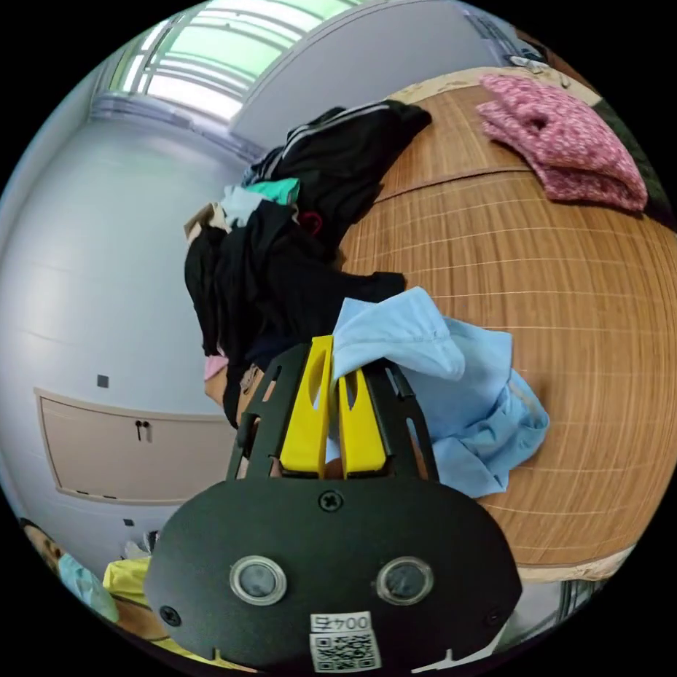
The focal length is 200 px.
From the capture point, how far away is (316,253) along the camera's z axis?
20.25 inches

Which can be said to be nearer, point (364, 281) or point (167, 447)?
point (364, 281)

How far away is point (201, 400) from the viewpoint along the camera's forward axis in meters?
1.62

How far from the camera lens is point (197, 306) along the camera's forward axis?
63.8 centimetres

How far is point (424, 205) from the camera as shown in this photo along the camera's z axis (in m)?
0.42

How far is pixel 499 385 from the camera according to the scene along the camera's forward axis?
0.798 ft

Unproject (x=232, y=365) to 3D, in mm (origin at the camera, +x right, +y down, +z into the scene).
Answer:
(-474, 117, 823)

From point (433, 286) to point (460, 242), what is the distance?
0.12m

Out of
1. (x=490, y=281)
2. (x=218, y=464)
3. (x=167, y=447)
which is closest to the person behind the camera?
(x=490, y=281)

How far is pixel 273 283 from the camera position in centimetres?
53.9

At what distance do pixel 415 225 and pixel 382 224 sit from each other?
0.351 feet

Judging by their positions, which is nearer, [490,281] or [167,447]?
[490,281]

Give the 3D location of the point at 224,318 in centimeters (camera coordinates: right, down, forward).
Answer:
(-37.8, -7.0, 60.5)

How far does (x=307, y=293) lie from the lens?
0.54 metres

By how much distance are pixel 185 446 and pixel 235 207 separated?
6.761 feet

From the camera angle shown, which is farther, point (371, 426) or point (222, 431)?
point (222, 431)

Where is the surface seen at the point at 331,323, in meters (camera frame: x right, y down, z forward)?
(-0.017, -0.039, 0.536)

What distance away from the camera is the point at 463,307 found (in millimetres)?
334

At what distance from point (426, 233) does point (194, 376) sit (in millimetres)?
2014

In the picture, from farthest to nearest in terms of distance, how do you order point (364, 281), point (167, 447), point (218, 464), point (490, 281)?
point (218, 464)
point (167, 447)
point (364, 281)
point (490, 281)

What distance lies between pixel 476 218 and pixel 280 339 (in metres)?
0.61

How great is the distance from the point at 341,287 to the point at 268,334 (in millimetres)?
297

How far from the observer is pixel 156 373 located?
128.4 centimetres
